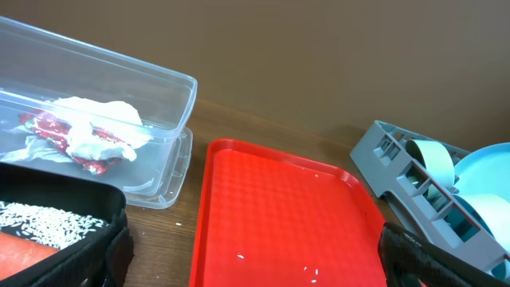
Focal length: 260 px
[request] pointing at the carrot: required horizontal and vertical move
Measure in mm.
[reply] Left 172 mm / down 83 mm.
[request] Which way, and how far, should the hand shift sideways to be centered on the red tray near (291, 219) in mm?
[reply] Right 50 mm.
[request] how far ahead along the gripper direction is the carrot
Measure in mm.
[reply] 64 mm.
